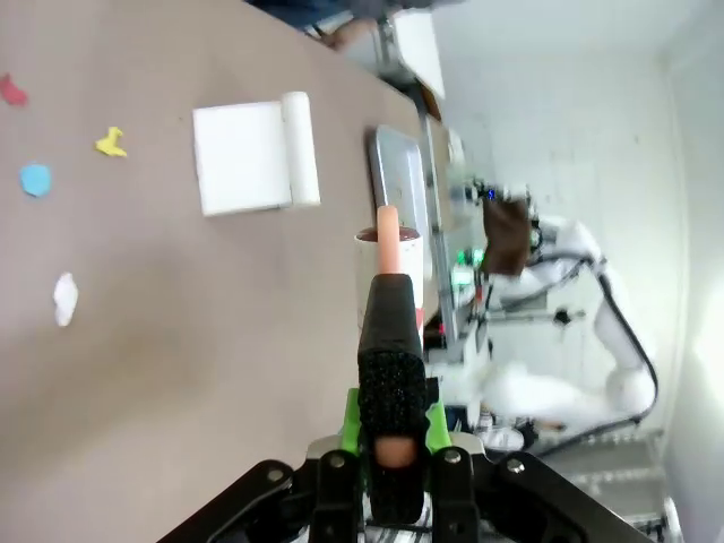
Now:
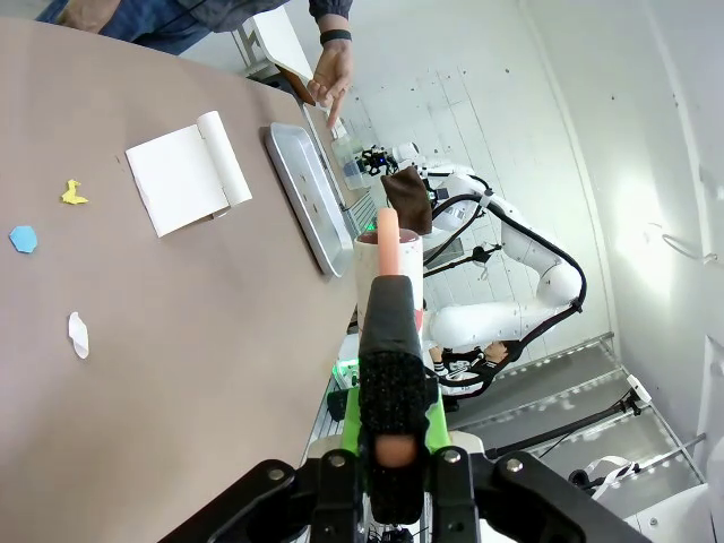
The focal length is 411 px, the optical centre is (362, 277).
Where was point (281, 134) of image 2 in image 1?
[387, 139]
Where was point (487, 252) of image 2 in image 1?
[568, 316]
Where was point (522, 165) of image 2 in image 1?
[627, 239]
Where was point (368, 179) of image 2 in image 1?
[472, 208]
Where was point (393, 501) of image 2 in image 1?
on the gripper
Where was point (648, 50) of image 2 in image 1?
out of view
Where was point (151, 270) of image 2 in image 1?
[180, 249]
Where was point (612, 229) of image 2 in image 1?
[696, 330]
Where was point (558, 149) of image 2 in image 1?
[667, 233]
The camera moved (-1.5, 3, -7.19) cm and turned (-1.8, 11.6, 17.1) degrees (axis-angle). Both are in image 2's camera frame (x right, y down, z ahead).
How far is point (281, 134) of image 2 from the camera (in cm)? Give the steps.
In image 1: (387, 139)
Lens distortion: too large to triangulate
Depth by eye ≈ 87.2 cm
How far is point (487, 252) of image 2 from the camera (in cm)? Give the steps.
In image 1: (568, 316)
Lens distortion: too large to triangulate
Depth by eye ≈ 256.9 cm
